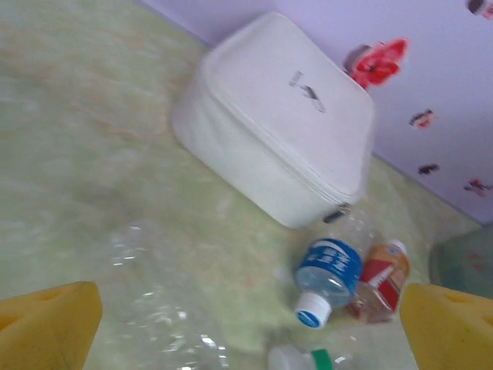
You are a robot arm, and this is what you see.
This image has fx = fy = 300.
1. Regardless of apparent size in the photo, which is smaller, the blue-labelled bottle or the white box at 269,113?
The blue-labelled bottle
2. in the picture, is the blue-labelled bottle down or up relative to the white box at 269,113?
Down
